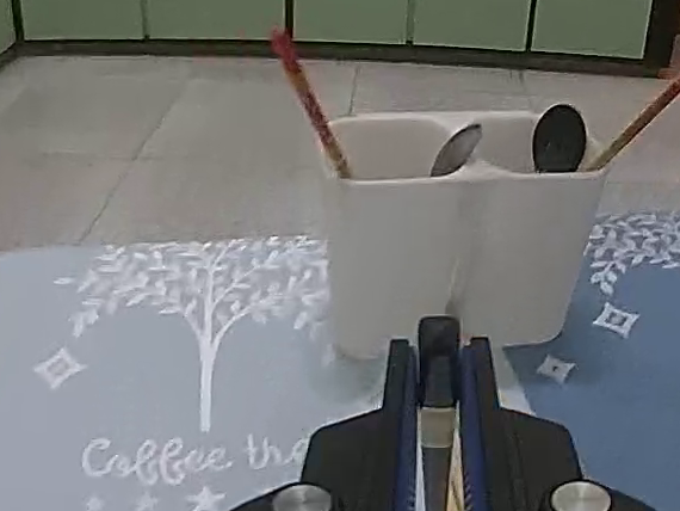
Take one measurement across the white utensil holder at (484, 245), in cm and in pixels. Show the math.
Actual size ≈ 14.2 cm
Edges: (328, 238), (592, 223)
Size in pixels = √((592 - 328)² + (238 - 223)²) = 264 px
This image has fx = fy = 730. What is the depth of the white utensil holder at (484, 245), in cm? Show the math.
Depth = focal length · actual size / size in pixels = 730 · 14.2 / 264 = 39.3 cm
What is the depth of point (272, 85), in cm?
200.4
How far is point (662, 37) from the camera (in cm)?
220.3
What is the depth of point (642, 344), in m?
0.44
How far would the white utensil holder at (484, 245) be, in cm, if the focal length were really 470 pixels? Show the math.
Depth = focal length · actual size / size in pixels = 470 · 14.2 / 264 = 25.3 cm
